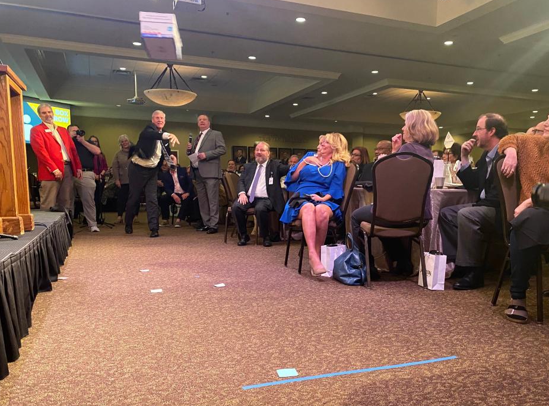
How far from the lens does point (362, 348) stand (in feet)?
5.52

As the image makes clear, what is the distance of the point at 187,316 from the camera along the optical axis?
2.11 metres

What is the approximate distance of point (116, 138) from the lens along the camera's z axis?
11.6 metres

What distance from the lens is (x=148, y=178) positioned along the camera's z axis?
5090 millimetres

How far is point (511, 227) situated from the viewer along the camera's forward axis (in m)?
2.04

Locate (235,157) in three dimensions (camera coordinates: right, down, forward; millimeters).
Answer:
(-1317, -1526, 13443)

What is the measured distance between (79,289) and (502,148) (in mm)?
2708

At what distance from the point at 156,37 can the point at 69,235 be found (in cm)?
224

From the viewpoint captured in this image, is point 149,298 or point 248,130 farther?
point 248,130

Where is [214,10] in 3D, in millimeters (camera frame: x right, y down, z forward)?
(-749, -2398, 5001)

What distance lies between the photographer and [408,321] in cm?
201

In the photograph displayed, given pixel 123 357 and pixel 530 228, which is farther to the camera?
pixel 530 228

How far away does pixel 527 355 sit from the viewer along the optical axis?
160cm

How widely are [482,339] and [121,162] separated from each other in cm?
635

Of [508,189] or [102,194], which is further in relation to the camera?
[102,194]

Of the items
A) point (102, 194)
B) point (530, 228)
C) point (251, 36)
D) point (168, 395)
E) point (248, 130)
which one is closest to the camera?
point (168, 395)

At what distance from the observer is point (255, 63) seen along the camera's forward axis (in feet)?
24.5

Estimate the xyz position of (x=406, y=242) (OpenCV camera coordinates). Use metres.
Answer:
(1.00, 0.30, 3.02)

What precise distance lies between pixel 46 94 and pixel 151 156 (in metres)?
6.23

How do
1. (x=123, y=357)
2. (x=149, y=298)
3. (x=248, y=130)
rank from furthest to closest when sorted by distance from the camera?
(x=248, y=130) → (x=149, y=298) → (x=123, y=357)

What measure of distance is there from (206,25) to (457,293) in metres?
4.69

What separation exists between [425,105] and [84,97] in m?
9.73

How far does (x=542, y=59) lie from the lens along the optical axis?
7060mm
